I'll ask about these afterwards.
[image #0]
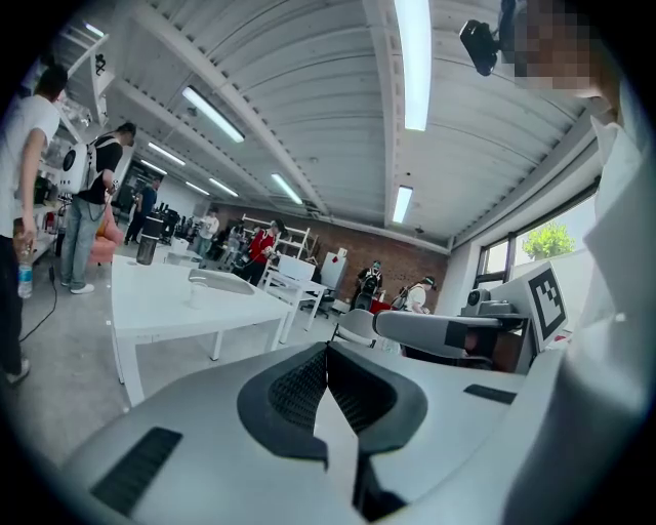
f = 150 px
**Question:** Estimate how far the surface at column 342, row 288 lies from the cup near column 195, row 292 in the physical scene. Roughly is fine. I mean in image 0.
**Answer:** Roughly 4.2 m.

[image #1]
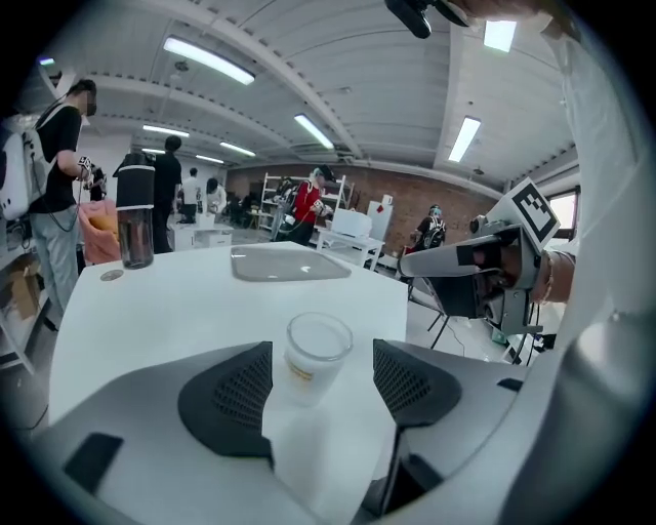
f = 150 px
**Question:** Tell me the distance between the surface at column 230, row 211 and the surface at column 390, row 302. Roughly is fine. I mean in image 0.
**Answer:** Roughly 7.1 m.

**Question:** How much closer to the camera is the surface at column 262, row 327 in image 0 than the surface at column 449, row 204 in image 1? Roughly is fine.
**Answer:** 1.1 m.

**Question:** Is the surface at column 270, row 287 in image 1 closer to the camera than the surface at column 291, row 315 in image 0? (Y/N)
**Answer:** Y.

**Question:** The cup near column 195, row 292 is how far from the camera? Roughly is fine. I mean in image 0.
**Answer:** Roughly 0.4 m.

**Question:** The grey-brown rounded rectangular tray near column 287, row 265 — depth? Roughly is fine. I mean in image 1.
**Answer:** Roughly 0.5 m.

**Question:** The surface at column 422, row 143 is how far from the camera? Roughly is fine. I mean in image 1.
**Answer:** Roughly 2.4 m.

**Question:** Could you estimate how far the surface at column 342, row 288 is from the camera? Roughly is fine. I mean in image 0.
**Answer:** Roughly 4.5 m.

